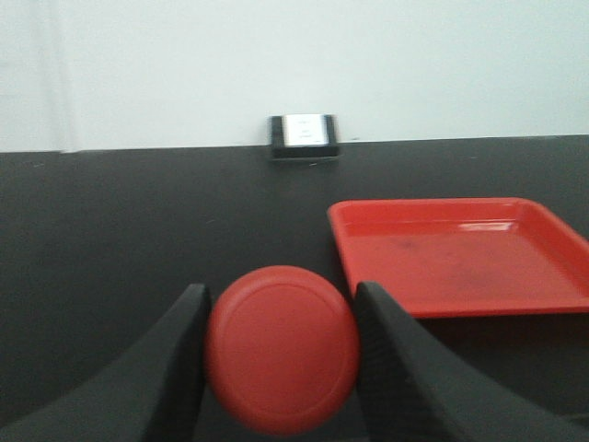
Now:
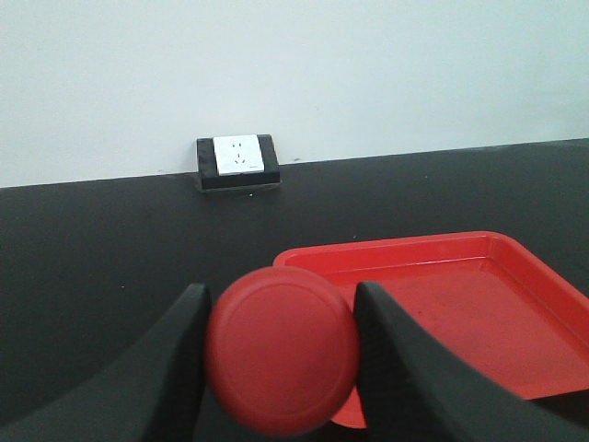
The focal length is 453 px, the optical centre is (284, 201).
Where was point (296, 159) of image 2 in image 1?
[356, 138]
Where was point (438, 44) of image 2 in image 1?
[491, 38]
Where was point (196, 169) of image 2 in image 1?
[267, 142]
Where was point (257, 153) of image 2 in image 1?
[321, 129]
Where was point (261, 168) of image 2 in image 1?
[324, 143]
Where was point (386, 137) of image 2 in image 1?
[438, 122]
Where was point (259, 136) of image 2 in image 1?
[325, 115]
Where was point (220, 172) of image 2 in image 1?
[288, 144]
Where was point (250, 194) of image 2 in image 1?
[313, 164]
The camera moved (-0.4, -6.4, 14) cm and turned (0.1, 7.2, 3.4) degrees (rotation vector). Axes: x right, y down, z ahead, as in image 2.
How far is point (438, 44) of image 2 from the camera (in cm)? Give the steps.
Same point in image 1: (491, 38)
Lens distortion: small
Corrected for the turn = (491, 38) rotated by (-0.1, -7.2, -3.4) degrees = (416, 37)
Disparity in x = 416 - 438 = -22 px
Pixels from centre = 416 - 284 = 132 px
Depth = (focal length * move right - pixels from centre * move ahead) / disparity = (453 * (-0.4) - 132 * 14) / (-22) = (-181.2 - 1848) / (-22) = -2029.2 / (-22) = 92.2 cm
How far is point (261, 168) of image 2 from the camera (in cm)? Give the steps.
Same point in image 1: (324, 143)
Lens distortion: small
Corrected for the turn = (324, 143) rotated by (-0.1, -7.2, -3.4) degrees = (264, 143)
Disparity in y = 143 - 168 = -25 px
Pixels from centre = 143 - 201 = -58 px
Depth = (focal length * move down - pixels from centre * move ahead) / disparity = (453 * (-6.4) - (-58) * 14) / (-25) = (-2899.2 - (-812)) / (-25) = -2087.2 / (-25) = 83.5 cm
